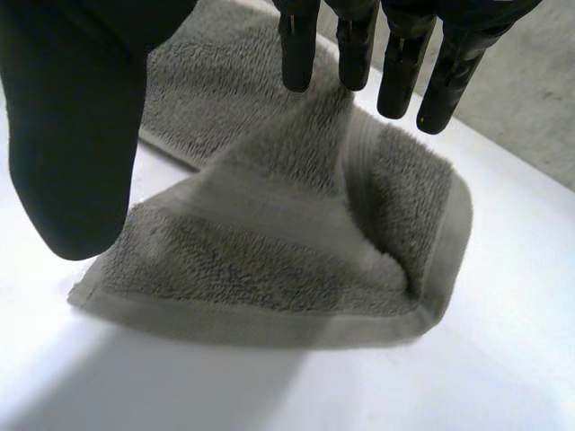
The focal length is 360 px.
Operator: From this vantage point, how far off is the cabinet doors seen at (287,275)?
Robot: I can't see the cabinet doors here.
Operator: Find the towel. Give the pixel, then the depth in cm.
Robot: (287,233), 20.7 centimeters
